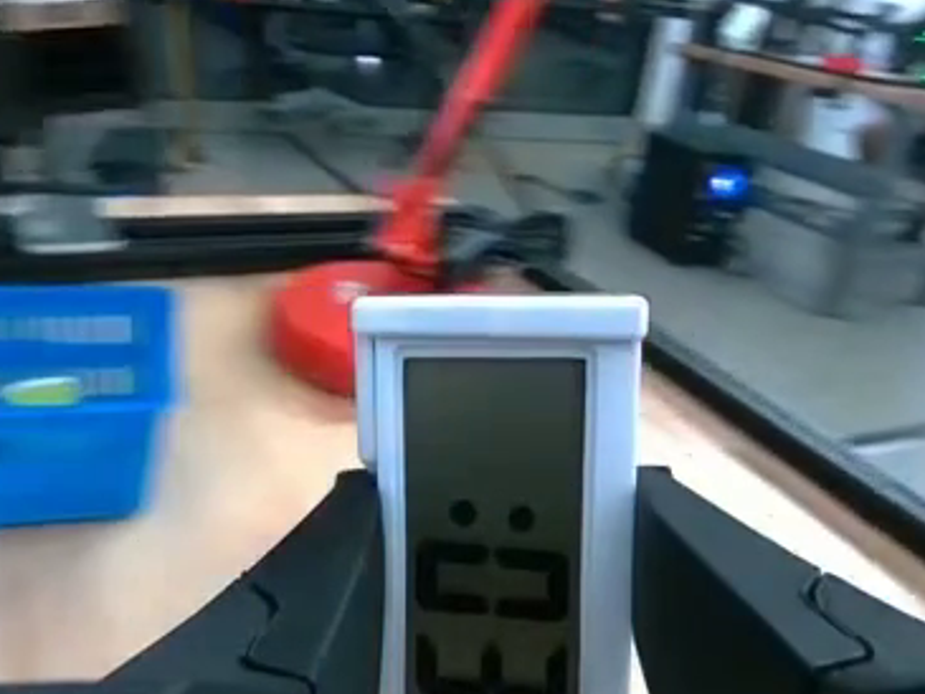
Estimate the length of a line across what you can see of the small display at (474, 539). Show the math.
True size ≈ 2.2 cm
Edges: (406, 539), (581, 539)
Size in pixels = 581 - 406 = 175 px
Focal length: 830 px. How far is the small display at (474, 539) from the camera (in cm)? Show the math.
Distance from the camera = focal length × true size / size in pixels = 830 × 2.2 / 175 = 10.4 cm
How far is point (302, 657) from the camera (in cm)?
6.1
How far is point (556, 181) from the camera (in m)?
4.057
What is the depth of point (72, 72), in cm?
24.2
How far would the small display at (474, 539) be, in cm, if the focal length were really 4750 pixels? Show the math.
Distance from the camera = focal length × true size / size in pixels = 4750 × 2.2 / 175 = 59.7 cm
